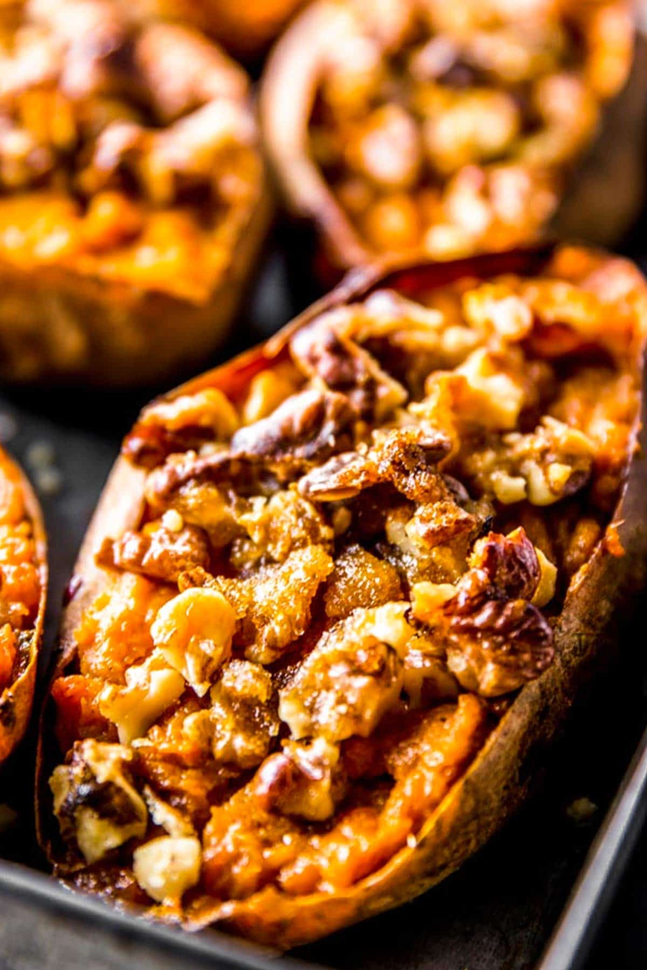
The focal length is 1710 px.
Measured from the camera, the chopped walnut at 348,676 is 20.0 centimetres away.
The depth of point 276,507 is 21.8 centimetres.
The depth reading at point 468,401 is 22.8 centimetres.
